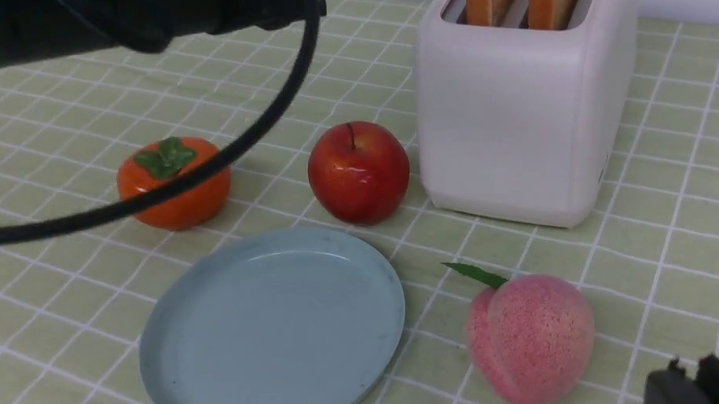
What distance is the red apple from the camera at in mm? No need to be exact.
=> Roughly 537 mm.
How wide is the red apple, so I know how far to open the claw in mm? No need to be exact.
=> Roughly 80 mm.
